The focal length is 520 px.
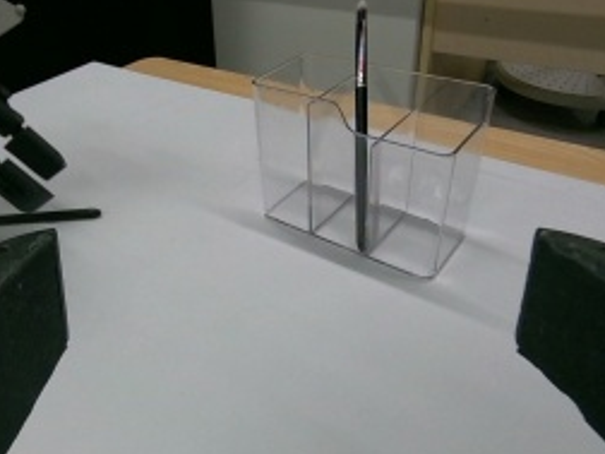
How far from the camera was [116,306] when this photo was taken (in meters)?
0.305

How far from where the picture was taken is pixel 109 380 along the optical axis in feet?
0.858

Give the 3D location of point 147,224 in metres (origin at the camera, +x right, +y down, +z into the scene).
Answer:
(-0.114, -0.002, 0.372)

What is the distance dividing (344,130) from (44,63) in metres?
1.348

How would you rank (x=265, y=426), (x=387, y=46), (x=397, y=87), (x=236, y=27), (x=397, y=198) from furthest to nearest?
(x=236, y=27) → (x=387, y=46) → (x=397, y=87) → (x=397, y=198) → (x=265, y=426)

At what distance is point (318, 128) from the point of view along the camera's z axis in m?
0.306

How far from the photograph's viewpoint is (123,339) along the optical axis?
28.4 centimetres

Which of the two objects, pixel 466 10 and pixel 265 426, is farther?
pixel 466 10

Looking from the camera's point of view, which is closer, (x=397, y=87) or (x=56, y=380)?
(x=56, y=380)

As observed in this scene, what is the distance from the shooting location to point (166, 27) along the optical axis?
5.125ft

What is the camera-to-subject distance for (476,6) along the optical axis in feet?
4.558

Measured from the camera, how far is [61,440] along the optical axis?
23.4cm

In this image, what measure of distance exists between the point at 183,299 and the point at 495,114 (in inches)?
71.20

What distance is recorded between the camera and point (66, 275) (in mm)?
328

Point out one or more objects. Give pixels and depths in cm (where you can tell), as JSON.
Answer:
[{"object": "tabletop", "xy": [217, 351], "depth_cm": 27.7}, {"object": "clear organizer", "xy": [370, 157]}]

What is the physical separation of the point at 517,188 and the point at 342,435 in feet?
0.802

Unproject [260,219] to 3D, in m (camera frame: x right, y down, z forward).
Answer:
(-0.031, -0.005, 0.376)

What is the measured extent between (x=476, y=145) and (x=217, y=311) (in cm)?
17.1
